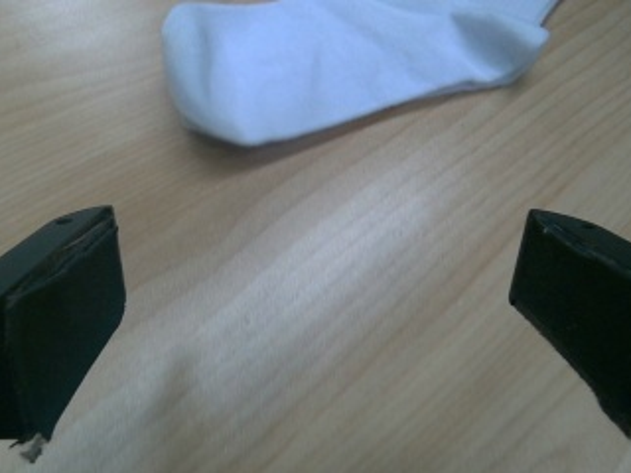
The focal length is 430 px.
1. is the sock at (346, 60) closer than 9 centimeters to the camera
Nope.
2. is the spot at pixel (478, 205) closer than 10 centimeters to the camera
Nope.
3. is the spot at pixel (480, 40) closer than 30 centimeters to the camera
Yep.
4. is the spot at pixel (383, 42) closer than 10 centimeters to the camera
Nope.
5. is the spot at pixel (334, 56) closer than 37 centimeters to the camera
Yep.
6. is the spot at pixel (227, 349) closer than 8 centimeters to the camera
Nope.
